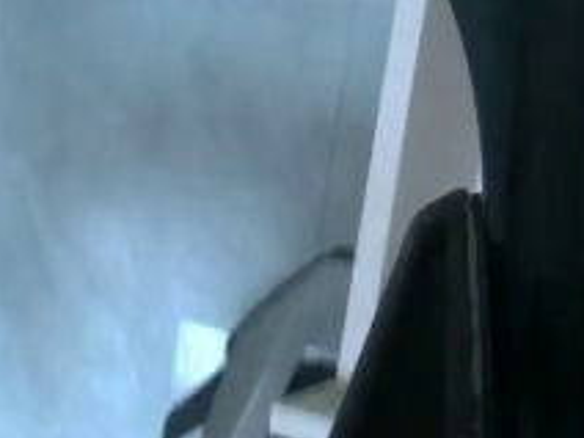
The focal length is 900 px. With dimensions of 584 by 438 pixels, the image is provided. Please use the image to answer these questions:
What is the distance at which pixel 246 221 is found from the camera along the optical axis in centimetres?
114.3

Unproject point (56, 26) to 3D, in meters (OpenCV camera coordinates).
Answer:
(-0.298, -0.251, 1.279)

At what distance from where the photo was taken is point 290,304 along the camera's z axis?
850 mm

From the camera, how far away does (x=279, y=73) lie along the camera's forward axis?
1.103m

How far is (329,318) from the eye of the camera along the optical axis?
0.840 metres

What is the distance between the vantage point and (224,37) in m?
1.142

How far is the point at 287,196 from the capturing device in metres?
1.109

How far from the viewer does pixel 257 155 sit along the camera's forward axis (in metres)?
1.128

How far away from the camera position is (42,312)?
1.336m

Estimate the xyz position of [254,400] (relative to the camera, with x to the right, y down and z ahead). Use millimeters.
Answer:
(-31, 171, 864)

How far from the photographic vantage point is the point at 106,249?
1.265 metres
